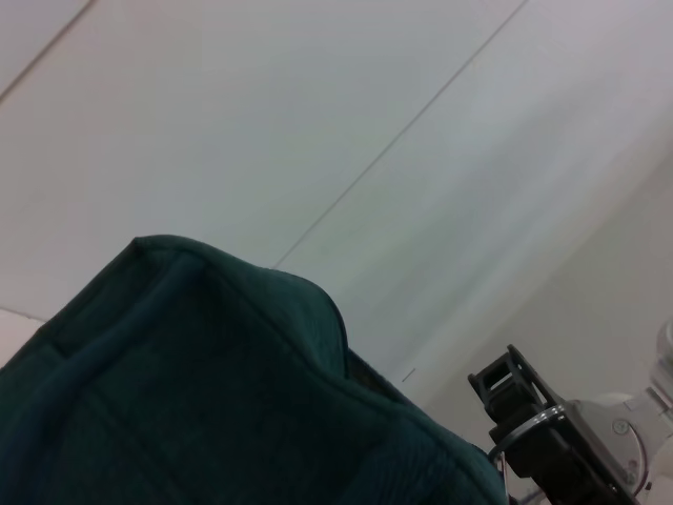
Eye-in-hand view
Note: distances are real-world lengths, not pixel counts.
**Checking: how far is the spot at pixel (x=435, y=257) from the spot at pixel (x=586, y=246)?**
797 millimeters.

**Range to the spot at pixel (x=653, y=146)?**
1474 millimeters.

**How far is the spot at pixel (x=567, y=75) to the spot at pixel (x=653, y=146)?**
711 millimeters.

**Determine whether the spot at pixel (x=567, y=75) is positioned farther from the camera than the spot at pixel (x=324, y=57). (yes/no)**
Yes.

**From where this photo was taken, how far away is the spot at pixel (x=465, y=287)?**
1205 millimeters.

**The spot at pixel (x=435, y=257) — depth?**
1005 millimeters.

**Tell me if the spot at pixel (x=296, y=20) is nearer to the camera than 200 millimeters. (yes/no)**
No.

